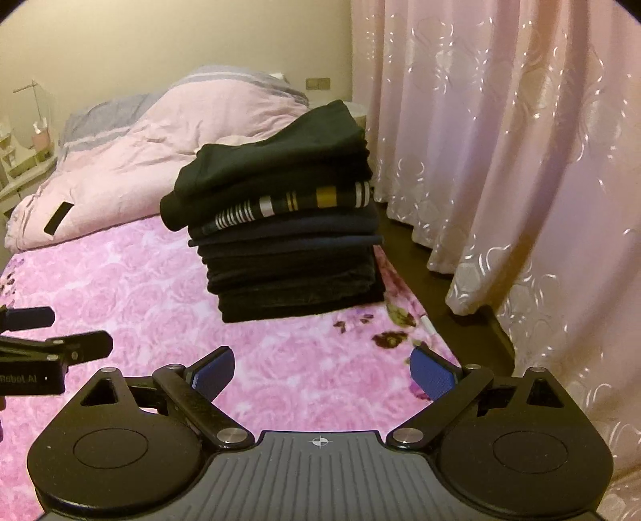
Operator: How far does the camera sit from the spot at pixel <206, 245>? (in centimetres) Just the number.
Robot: 49.7
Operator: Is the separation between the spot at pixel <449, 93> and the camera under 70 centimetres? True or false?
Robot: False.
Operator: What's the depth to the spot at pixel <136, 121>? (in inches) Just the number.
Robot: 48.7
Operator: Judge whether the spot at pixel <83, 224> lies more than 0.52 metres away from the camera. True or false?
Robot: True.
